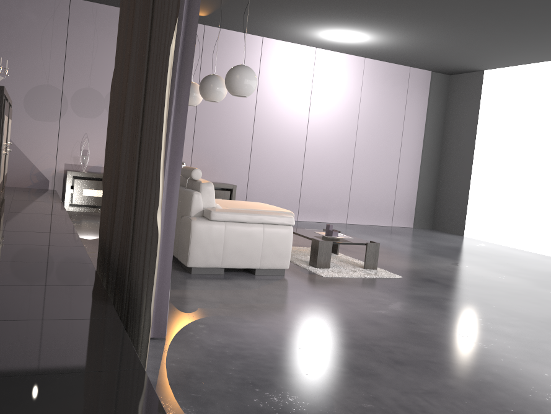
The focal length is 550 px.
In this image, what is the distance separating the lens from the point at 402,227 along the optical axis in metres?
10.5

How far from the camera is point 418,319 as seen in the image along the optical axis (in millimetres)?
3880

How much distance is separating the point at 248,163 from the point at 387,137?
2792mm

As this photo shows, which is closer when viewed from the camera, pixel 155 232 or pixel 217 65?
pixel 155 232

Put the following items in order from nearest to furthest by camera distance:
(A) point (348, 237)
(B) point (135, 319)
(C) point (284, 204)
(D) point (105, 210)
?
(B) point (135, 319) < (D) point (105, 210) < (A) point (348, 237) < (C) point (284, 204)

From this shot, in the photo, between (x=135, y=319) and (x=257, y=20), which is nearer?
(x=135, y=319)

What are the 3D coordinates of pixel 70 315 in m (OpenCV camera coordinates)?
(-0.81, 0.43, 2.16)

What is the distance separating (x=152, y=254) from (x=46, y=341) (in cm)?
62

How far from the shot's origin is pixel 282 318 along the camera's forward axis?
3521mm

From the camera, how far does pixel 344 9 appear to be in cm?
692

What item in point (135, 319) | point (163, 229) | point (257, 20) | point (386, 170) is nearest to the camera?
point (135, 319)

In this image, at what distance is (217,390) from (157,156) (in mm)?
1044

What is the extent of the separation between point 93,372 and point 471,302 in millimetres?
3677

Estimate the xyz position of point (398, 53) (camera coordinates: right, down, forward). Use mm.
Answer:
(2057, -2564, 9113)

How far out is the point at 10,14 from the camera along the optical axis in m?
7.39

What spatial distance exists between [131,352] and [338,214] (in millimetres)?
8232

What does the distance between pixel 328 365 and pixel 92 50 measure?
21.8 feet

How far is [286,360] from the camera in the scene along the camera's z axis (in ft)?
9.13

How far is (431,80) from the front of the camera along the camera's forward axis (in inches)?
411

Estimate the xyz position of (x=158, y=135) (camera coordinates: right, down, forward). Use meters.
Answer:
(-0.52, -0.32, 2.43)

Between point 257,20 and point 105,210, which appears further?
point 257,20

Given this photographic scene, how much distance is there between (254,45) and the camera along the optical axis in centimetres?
888

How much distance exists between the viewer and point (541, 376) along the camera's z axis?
298 cm
